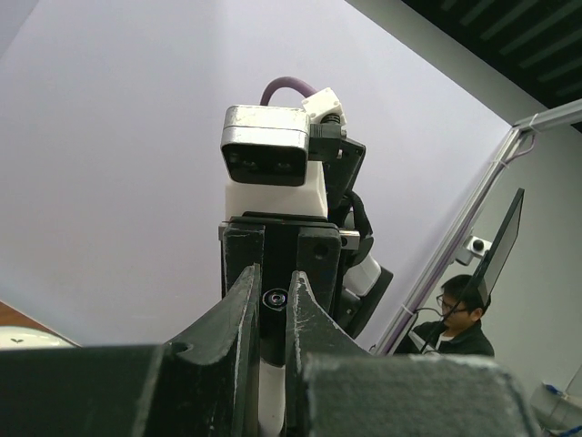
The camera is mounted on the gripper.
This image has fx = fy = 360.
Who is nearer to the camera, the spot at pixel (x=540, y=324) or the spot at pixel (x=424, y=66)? spot at pixel (x=424, y=66)
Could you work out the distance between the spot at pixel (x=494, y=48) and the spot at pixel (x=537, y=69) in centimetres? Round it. 34
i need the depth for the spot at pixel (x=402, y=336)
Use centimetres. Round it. 80
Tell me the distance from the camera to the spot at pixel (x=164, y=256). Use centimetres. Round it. 78
